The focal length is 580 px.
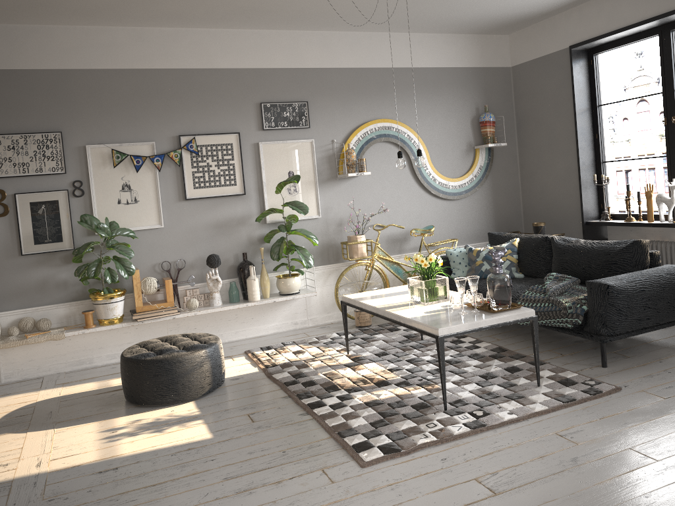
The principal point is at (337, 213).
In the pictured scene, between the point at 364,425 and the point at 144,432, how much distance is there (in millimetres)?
1357

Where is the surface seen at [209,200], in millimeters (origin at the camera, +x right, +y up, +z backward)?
(-1223, 120, -5561)

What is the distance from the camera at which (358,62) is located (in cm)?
616

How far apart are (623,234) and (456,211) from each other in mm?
1735

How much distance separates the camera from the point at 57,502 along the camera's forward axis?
2789 millimetres

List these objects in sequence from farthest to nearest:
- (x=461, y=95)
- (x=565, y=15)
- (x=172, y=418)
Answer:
(x=461, y=95), (x=565, y=15), (x=172, y=418)

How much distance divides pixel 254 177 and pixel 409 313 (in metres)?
2.49

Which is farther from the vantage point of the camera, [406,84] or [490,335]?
[406,84]

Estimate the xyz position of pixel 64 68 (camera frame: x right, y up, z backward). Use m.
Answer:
(-2.38, 1.26, -5.07)

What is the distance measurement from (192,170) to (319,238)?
4.76 feet

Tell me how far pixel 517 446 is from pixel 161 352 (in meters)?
2.44

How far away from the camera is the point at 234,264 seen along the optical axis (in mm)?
5661

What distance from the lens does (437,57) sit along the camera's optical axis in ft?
21.4

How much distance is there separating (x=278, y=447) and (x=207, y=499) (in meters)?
0.56

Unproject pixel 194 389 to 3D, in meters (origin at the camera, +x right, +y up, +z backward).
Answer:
(-0.98, -1.21, -4.01)

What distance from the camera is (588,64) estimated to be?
20.0ft

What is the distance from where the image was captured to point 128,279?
5286 mm

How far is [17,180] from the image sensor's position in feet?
16.2

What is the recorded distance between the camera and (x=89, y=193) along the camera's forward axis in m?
5.16

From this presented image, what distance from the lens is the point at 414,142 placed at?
20.9 ft

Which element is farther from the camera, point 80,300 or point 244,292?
point 244,292

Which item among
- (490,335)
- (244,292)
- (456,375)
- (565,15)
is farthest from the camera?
(565,15)
